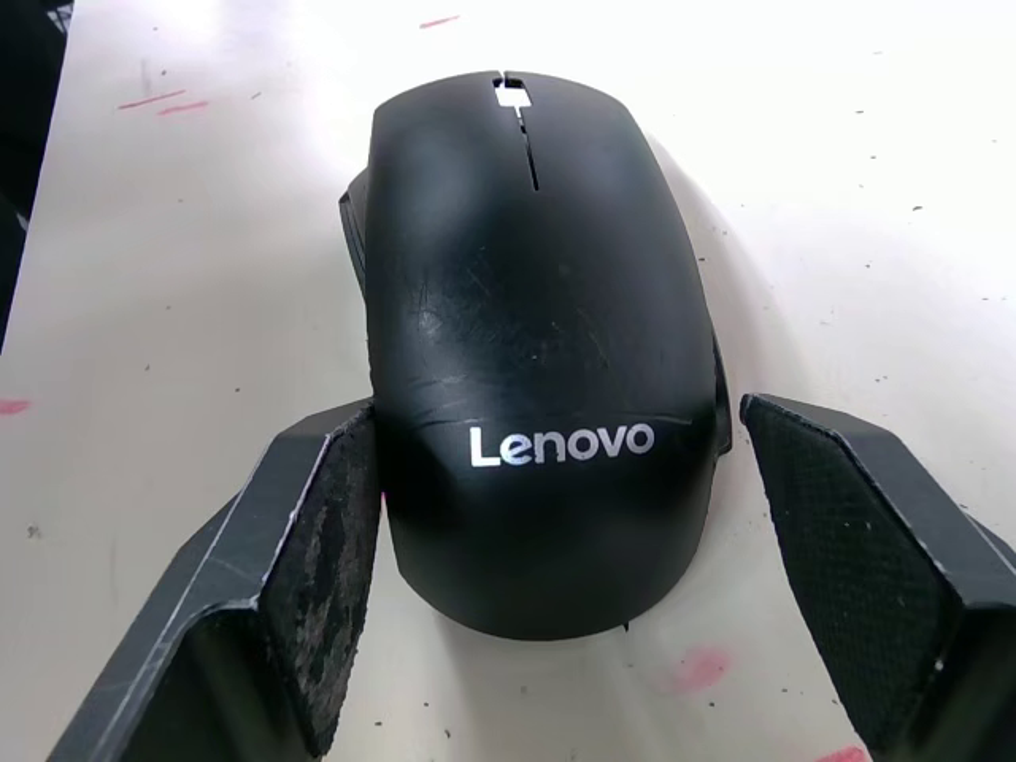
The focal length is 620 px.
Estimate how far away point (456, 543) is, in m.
0.093
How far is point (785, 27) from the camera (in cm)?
17.9
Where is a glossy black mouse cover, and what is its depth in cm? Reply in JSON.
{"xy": [548, 372], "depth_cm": 9.4}
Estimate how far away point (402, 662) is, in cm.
9.7
